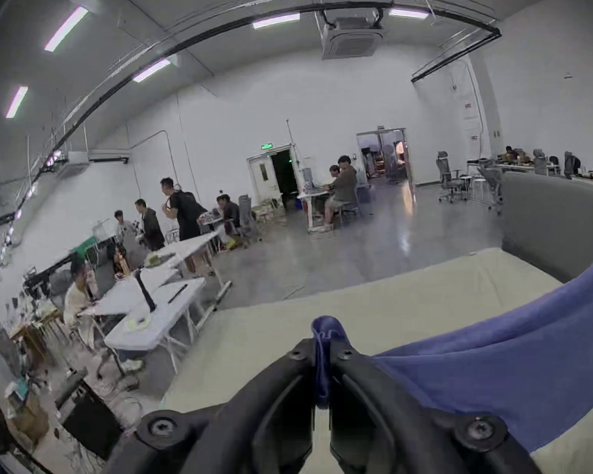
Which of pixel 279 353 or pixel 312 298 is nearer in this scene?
pixel 279 353

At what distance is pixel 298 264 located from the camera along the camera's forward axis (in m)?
3.026

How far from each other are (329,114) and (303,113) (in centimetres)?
78.6

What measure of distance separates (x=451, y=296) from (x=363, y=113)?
21.980 feet

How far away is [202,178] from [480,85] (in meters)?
9.603

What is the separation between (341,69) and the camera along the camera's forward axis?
18.101 feet

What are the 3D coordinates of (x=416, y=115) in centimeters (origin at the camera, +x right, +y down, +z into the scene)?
(384.3, -407.5, 577.6)

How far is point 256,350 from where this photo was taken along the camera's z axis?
90.6 centimetres

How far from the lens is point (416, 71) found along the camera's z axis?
5.224 metres

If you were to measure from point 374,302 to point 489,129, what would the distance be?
754.1 centimetres

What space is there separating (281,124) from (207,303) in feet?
18.538

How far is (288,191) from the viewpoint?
23.101 ft

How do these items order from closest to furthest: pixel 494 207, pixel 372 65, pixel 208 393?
pixel 208 393 → pixel 494 207 → pixel 372 65

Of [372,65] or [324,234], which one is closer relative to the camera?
[324,234]

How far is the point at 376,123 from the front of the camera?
5995mm

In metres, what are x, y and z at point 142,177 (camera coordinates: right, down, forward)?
(-5.792, -2.215, 6.748)

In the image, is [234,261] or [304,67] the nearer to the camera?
[234,261]

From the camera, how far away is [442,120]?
18.700 ft

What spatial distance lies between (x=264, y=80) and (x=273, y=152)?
8.013 ft

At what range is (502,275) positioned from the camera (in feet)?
2.613

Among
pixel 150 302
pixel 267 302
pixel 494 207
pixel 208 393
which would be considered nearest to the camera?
pixel 208 393

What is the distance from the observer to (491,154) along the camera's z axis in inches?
185.33

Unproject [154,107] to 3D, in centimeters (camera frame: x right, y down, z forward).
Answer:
(-522.0, -461.5, 597.8)
